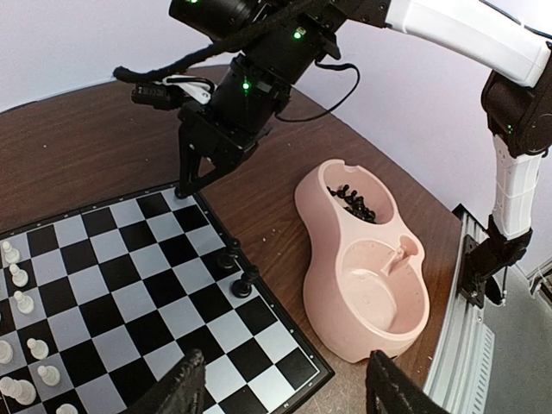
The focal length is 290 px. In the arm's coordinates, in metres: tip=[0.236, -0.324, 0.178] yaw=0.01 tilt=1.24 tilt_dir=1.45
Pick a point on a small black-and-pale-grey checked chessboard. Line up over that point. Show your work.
Small black-and-pale-grey checked chessboard: at (129, 289)
Going straight down, the gripper lands at: (216, 408)
Error right in the image ≈ -0.092 m
Error up in the image ≈ 0.087 m
Image right, in the arm's axes = (cos(yaw), sin(yaw)) = (cos(0.01), sin(0.01)) = (1.000, 0.010)
Image up, in the arm's axes = (-sin(yaw), cos(yaw)) = (-0.010, 1.000)
Move = error right * image right + error up * image up = -0.092 * (1.000, 0.010) + 0.087 * (-0.010, 1.000) = (-0.093, 0.086) m
Target = tip + move = (0.236, -0.324) + (-0.093, 0.086) = (0.143, -0.238) m
Length of the move = sqrt((-0.093)^2 + 0.086^2) = 0.127 m
Lined up to begin with (within 0.02 m)? 0.127 >= 0.02, so no
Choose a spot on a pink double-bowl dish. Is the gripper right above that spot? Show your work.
Pink double-bowl dish: at (365, 292)
Going straight down, the gripper lands at: (216, 408)
Error right in the image ≈ 0.167 m
Error up in the image ≈ 0.150 m
Image right, in the arm's axes = (cos(yaw), sin(yaw)) = (cos(0.01), sin(0.01)) = (1.000, 0.010)
Image up, in the arm's axes = (-sin(yaw), cos(yaw)) = (-0.010, 1.000)
Move = error right * image right + error up * image up = 0.167 * (1.000, 0.010) + 0.150 * (-0.010, 1.000) = (0.166, 0.152) m
Target = tip + move = (0.236, -0.324) + (0.166, 0.152) = (0.402, -0.172) m
Length of the move = sqrt(0.166^2 + 0.152^2) = 0.225 m
Lined up (within 0.02 m)? 0.225 >= 0.02, so no
